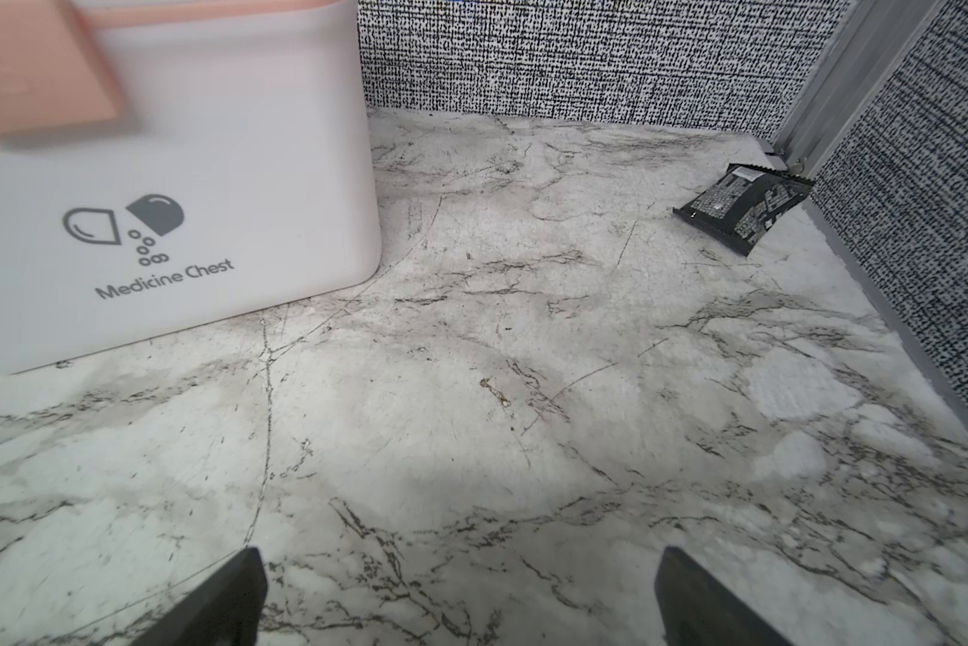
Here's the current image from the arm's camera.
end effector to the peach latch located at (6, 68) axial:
0.069 metres
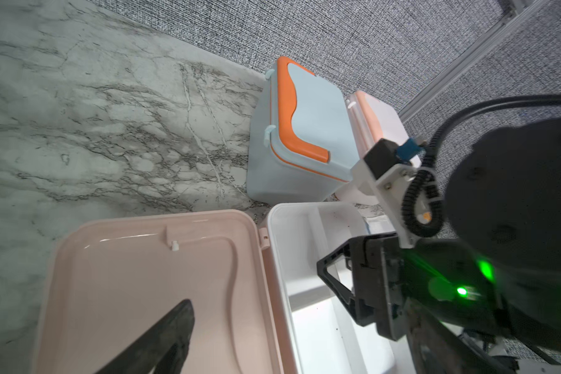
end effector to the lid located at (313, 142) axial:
0.231 metres
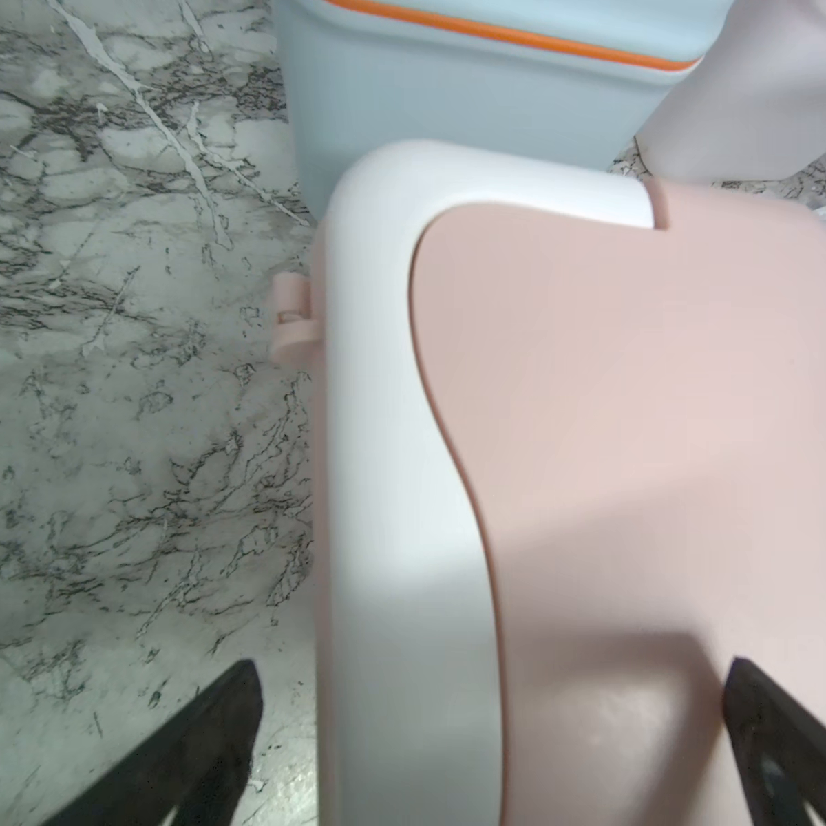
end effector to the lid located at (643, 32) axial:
0.120 metres
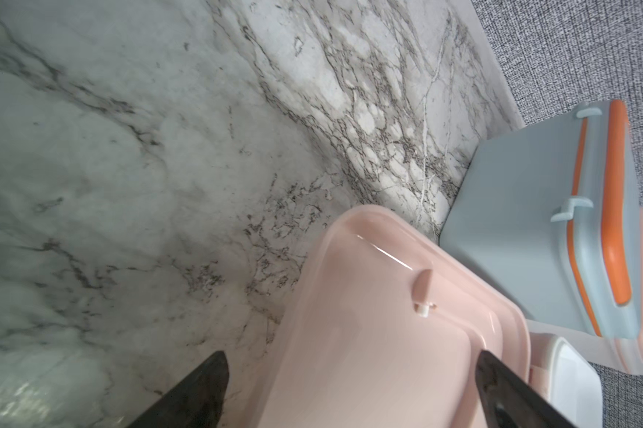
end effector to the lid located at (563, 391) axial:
0.064 metres
